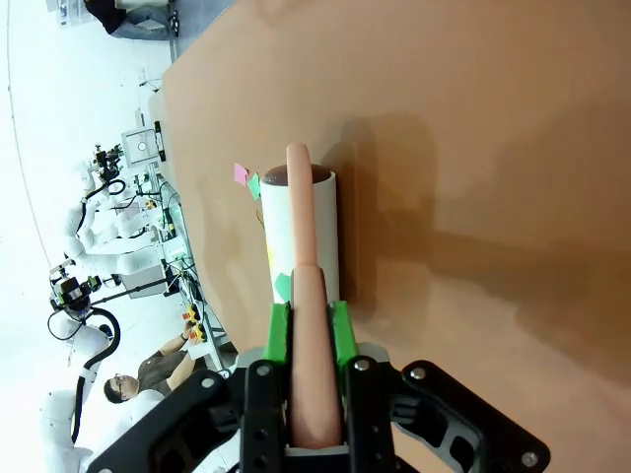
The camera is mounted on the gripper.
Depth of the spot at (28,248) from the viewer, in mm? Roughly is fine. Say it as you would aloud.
three thousand nine hundred fifteen millimetres

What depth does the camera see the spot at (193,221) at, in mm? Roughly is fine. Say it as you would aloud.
seven hundred ninety-seven millimetres

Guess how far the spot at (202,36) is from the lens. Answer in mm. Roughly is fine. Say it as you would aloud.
four hundred thirty-three millimetres

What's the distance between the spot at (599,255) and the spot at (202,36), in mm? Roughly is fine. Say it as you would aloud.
five hundred nineteen millimetres

